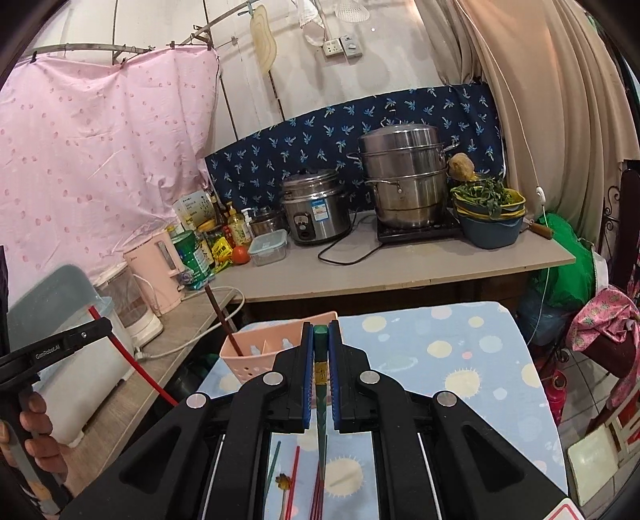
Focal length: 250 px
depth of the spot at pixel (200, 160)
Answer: 43.7 inches
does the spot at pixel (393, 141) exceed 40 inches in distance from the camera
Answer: No
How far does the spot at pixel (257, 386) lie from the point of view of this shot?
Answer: 2.8 inches
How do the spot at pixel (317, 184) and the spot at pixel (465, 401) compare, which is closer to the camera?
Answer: The spot at pixel (465, 401)
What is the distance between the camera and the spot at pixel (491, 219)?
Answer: 21.3 inches
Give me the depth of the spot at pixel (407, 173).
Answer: 25.9 inches
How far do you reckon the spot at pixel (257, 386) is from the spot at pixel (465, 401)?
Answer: 14.6 inches
